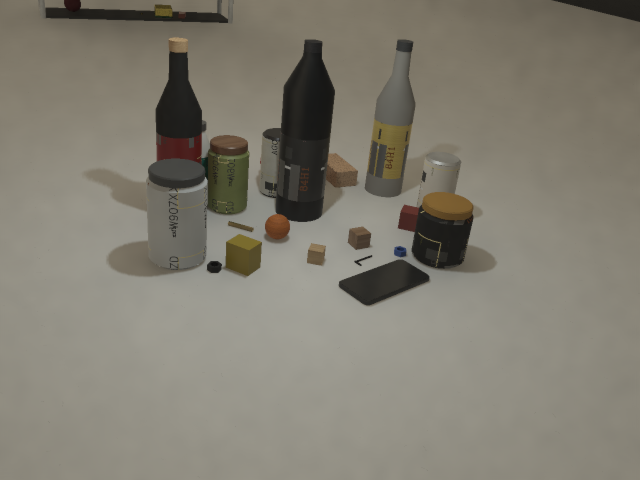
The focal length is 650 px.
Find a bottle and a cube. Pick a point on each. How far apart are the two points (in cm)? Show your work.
Bottle: at (392, 128), depth ≈ 123.7 cm
Cube: at (408, 218), depth ≈ 116.8 cm
Difference in the image plane ≈ 17.6 cm
Depth difference = 123.7 - 116.8 = 6.9 cm
Straight-line distance = sqrt(difference in the image plane^2 + depth difference^2) = sqrt(17.6^2 + 6.9^2) = 18.9 cm
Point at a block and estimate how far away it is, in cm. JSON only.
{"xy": [316, 254], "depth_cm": 102.8}
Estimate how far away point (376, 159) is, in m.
1.28
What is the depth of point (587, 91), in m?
2.32
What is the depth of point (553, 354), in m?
0.88
